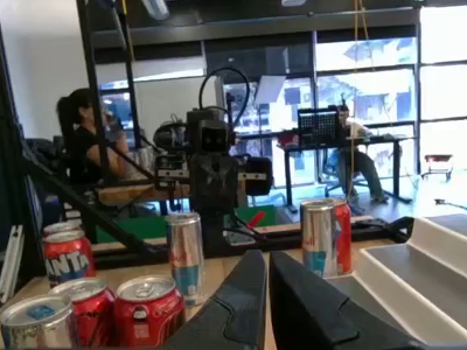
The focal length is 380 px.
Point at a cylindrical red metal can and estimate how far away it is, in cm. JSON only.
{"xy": [69, 260], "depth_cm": 62.0}
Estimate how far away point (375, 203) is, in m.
3.841
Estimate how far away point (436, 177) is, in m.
4.269
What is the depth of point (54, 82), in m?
3.419
